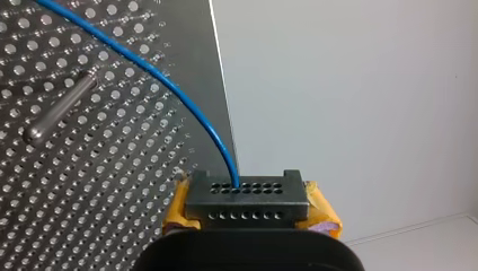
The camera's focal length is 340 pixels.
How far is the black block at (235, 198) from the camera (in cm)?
11.5
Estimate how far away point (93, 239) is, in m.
0.417
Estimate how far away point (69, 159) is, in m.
0.372
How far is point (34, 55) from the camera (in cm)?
32.6
